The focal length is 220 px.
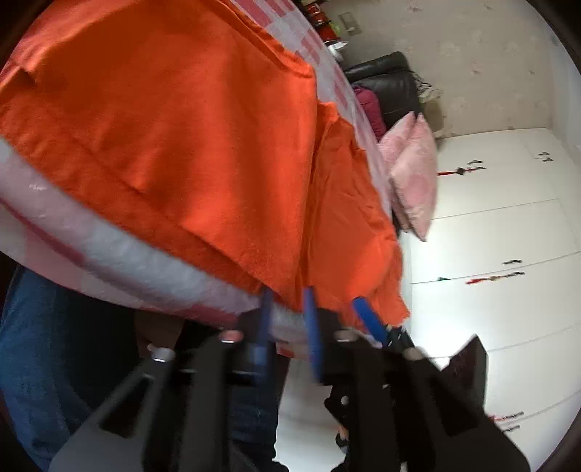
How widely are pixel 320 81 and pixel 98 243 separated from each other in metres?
0.364

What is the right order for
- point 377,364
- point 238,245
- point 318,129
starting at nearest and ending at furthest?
point 377,364, point 238,245, point 318,129

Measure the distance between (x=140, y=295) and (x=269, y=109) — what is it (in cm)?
15.5

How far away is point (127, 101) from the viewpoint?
6.7 cm

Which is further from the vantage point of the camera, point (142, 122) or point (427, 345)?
point (427, 345)

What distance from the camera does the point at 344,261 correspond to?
9.46 inches

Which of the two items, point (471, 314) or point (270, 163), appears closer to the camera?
point (270, 163)

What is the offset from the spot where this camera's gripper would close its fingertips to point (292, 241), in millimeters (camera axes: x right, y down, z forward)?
(2, -33, 20)

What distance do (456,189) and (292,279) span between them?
152.8 cm

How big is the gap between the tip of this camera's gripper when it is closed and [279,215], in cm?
5.4

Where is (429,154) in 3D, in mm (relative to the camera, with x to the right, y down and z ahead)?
(720, -438, 935)

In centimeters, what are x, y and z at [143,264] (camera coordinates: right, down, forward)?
(-5.9, 1.0, 7.7)

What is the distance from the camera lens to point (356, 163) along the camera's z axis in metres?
0.310

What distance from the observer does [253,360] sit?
70 millimetres

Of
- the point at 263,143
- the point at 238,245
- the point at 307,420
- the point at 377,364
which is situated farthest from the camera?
the point at 307,420

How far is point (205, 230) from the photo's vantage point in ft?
0.331

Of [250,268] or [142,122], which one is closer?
[142,122]

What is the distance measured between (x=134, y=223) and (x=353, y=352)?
98 mm

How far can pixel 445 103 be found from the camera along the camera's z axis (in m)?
1.153

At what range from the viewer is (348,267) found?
0.248 metres

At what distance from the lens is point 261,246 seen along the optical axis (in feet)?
0.418

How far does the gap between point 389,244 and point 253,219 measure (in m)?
0.368

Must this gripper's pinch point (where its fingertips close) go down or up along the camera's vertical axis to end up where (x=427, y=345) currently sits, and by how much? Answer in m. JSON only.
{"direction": "down", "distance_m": 0.482}

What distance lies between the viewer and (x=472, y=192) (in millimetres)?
1065

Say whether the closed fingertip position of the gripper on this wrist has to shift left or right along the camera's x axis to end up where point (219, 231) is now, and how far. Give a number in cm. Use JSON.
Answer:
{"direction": "left", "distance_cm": 3.4}

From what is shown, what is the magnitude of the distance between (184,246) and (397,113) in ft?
4.508

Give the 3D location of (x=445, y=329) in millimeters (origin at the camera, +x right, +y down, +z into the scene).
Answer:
(766, 442, 840)
